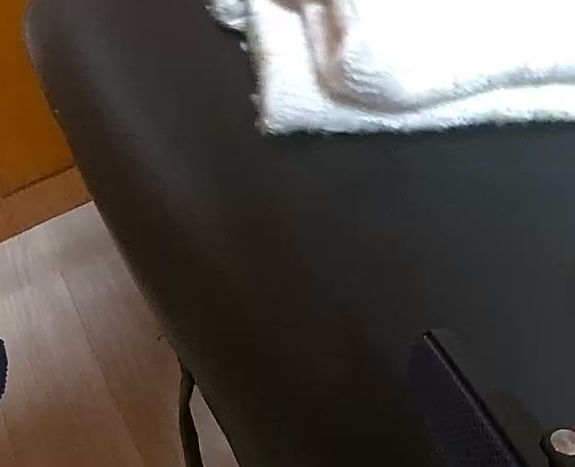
> Estimate, in the real 3D scene, the distance from the spot at pixel (557,348) to the spot at pixel (380,342). Round it. Use a full sentence.
The real-world distance between the spot at pixel (557,348) and the spot at pixel (380,342) is approximately 8cm.
> Say which is nearer to the lens: the spot at pixel (152,402) or the spot at pixel (435,464). Use a full sentence.
When the spot at pixel (152,402) and the spot at pixel (435,464) are compared by distance to the camera, the closer is the spot at pixel (435,464).
> From the camera, how far is the spot at pixel (280,132)? Round it. Use a full sentence.
From the lens, the spot at pixel (280,132) is about 23cm away.
> The spot at pixel (280,132) to the spot at pixel (445,393), how far? Round it. Use a full sentence.
The estimated distance from the spot at pixel (445,393) to the spot at pixel (280,132) is 15cm.
> Would the spot at pixel (445,393) be farther from the viewpoint than the spot at pixel (380,342)? (Y/N)
N.
